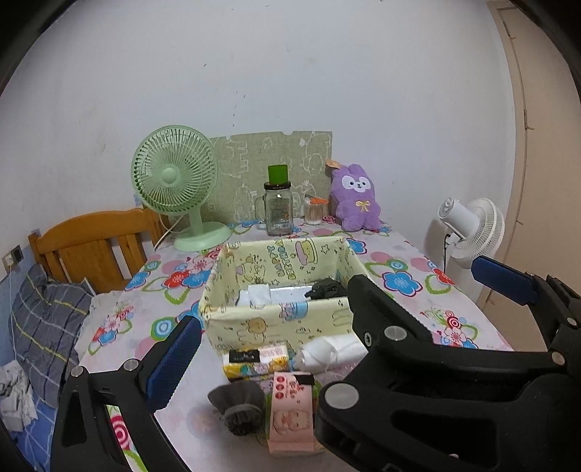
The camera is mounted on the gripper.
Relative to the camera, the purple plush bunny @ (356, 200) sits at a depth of 61.1 centimetres.
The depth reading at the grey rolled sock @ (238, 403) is 16.8 centimetres.
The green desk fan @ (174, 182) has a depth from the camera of 43.4 centimetres.
